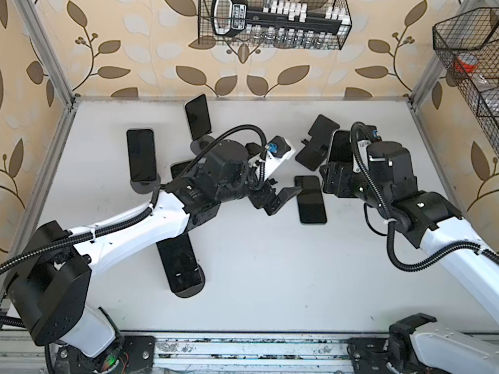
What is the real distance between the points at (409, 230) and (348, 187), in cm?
17.2
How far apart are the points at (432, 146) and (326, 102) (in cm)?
35.8
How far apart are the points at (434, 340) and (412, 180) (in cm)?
26.4
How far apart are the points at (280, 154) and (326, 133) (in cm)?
40.5
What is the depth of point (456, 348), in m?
0.56
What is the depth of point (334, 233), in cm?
94.9
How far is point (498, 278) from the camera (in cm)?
46.6
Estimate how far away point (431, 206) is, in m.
0.56
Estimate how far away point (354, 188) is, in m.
0.70
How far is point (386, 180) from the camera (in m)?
0.61
